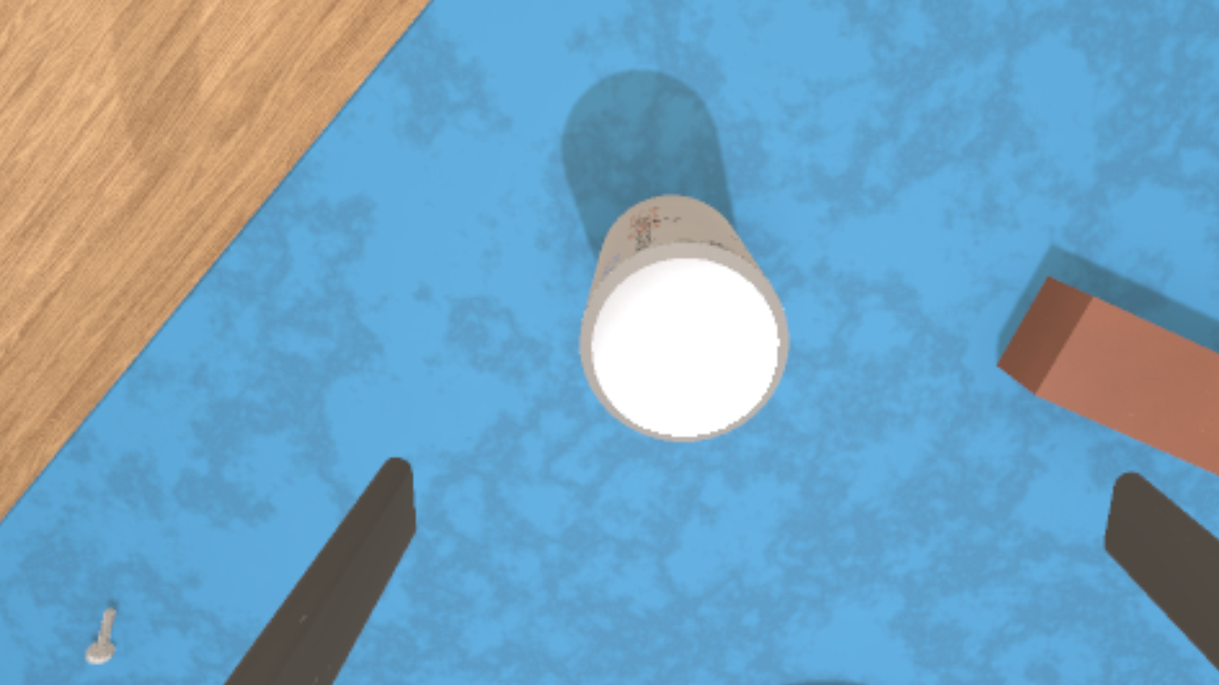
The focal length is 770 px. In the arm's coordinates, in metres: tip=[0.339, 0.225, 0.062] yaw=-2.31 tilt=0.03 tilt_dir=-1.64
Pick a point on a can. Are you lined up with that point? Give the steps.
Can: pixel (680, 324)
Where the gripper would land: (702, 306)
Gap right in the image ≈ -0.007 m
Gap up in the image ≈ -0.006 m
Image right, in the arm's axes = (cos(yaw), sin(yaw)) = (cos(-2.31), sin(-2.31)) = (-0.674, -0.739)
Image up, in the arm's axes = (-sin(yaw), cos(yaw)) = (0.739, -0.674)
Move = gap right × image right + gap up × image up = -0.007 × (-0.674, -0.739) + (-0.006) × (0.739, -0.674) = (0.000, 0.009) m
New position = tip + move = (0.339, 0.225) + (0.000, 0.009) = (0.339, 0.234) m
Distance to move = √(0.000² + 0.009²) = 0.009 m
Lined up (within 0.02 m)? 0.009 < 0.02, so yes
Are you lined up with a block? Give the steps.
Block: pixel (1142, 381)
Where the gripper would land: (702, 306)
Gap right in the image ≈ 0.198 m
Gap up in the image ≈ -0.056 m
Image right, in the arm's axes = (cos(yaw), sin(yaw)) = (cos(-2.31), sin(-2.31)) = (-0.674, -0.739)
Image up, in the arm's axes = (-sin(yaw), cos(yaw)) = (0.739, -0.674)
Move = gap right × image right + gap up × image up = 0.198 × (-0.674, -0.739) + (-0.056) × (0.739, -0.674) = (-0.175, -0.109) m
New position = tip + move = (0.339, 0.225) + (-0.175, -0.109) = (0.164, 0.116) m
Distance to move = √((-0.175)² + (-0.109)²) = 0.206 m
Lined up (within 0.02 m)? 0.206 ≥ 0.02, so no
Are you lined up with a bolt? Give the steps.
Bolt: pixel (102, 644)
Where the gripper would land: (702, 306)
Gap right in the image ≈ -0.294 m
Gap up in the image ≈ -0.214 m
Image right, in the arm's axes = (cos(yaw), sin(yaw)) = (cos(-2.31), sin(-2.31)) = (-0.674, -0.739)
Image up, in the arm's axes = (-sin(yaw), cos(yaw)) = (0.739, -0.674)
Move = gap right × image right + gap up × image up = -0.294 × (-0.674, -0.739) + (-0.214) × (0.739, -0.674) = (0.040, 0.362) m
New position = tip + move = (0.339, 0.225) + (0.040, 0.362) = (0.379, 0.587) m
Distance to move = √(0.040² + 0.362²) = 0.364 m
Lined up (within 0.02 m)? 0.364 ≥ 0.02, so no
